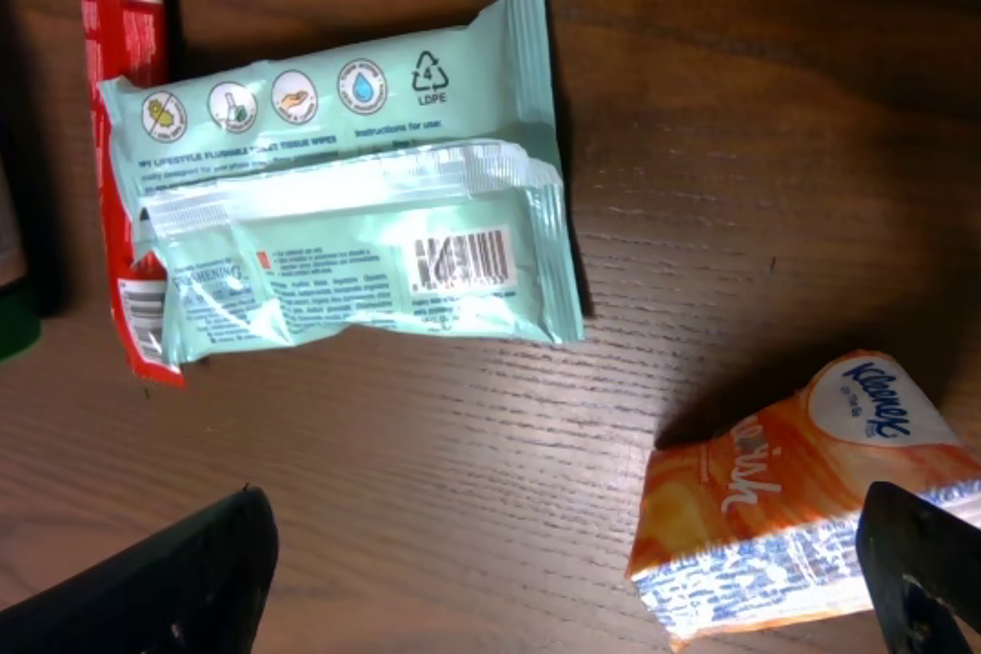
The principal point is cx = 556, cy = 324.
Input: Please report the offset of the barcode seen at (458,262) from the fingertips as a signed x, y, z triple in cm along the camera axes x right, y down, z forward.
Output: (-2.5, -5.1, 5.8)
